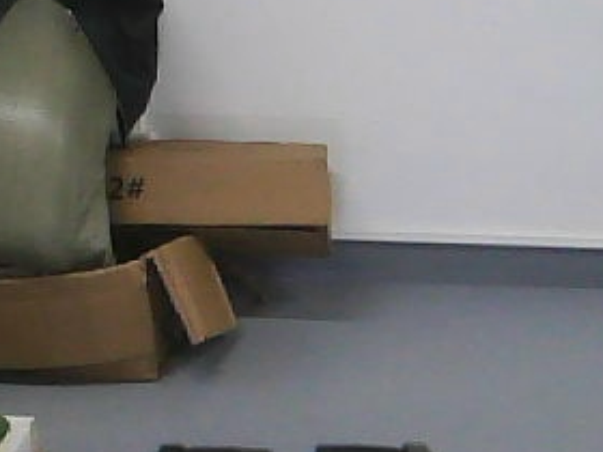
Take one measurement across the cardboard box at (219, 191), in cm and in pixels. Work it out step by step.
Real size ≈ 23.6 cm
Edges: (217, 250), (221, 143)
Apparent size = √((221 − 217)² + (250 − 143)²) = 107 px
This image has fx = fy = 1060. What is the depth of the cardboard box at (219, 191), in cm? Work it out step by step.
Distance from the camera = focal length × real size / apparent size = 1060 × 23.6 / 107 = 233.8 cm
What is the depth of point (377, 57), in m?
2.328
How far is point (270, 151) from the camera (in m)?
2.259
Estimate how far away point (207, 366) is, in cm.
209.8
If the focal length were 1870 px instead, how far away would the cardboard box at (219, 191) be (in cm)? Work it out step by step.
Distance from the camera = focal length × real size / apparent size = 1870 × 23.6 / 107 = 412.4 cm
